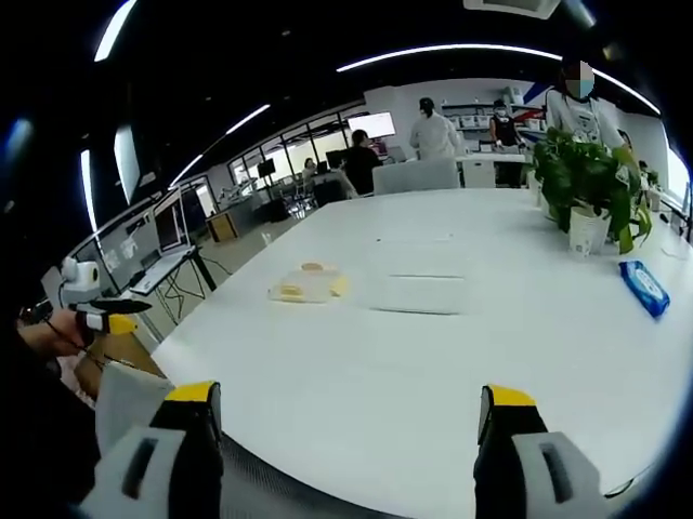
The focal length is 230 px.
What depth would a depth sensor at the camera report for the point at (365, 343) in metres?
0.341 m.
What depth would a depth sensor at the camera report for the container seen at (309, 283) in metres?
0.516 m.
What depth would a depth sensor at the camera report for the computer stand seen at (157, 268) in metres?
0.698 m.
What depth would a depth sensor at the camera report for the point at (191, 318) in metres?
0.565 m.
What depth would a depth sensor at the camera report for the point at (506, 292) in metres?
0.335 m.
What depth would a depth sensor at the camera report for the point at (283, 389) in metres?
0.296 m.
